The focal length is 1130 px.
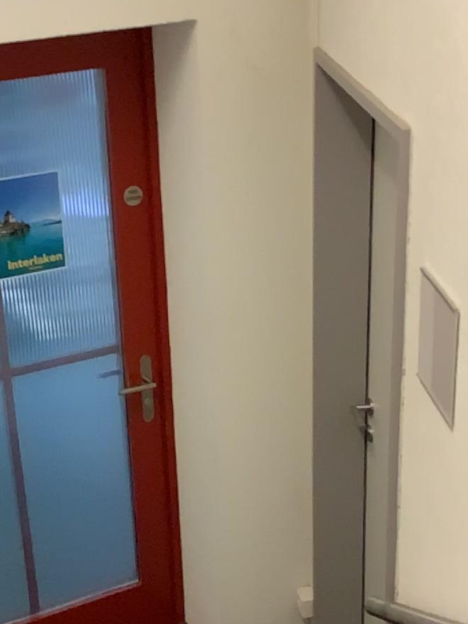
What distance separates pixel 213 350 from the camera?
11.0 feet

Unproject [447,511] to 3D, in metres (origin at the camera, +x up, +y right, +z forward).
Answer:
(-0.36, 0.38, 2.04)

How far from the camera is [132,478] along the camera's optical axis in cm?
371

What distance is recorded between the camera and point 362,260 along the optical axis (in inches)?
121

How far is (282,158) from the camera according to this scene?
3.08 m

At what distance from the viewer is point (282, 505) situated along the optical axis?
3.48 metres

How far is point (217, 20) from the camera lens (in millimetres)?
2942

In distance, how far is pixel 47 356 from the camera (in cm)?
342

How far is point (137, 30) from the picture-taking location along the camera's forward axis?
3.08 metres

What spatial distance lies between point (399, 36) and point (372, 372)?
4.07ft

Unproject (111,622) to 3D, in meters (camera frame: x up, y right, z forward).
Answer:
(-1.06, -0.42, 3.82)

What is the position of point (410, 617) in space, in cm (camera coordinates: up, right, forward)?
(-53, 30, 196)

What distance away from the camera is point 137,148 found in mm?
3266
